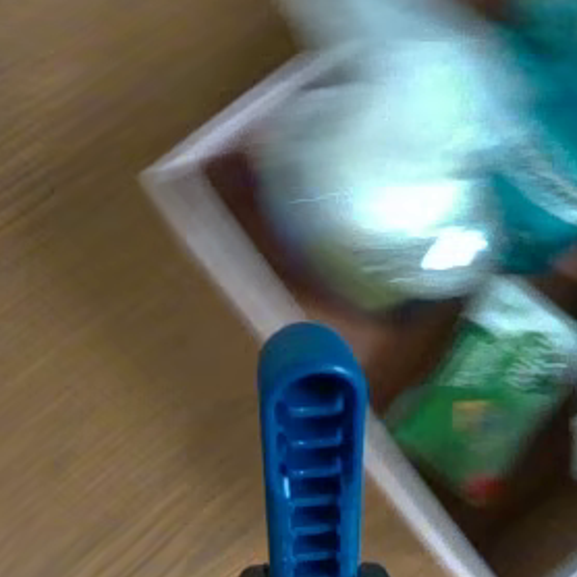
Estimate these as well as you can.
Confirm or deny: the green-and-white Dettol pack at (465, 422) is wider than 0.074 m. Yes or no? no
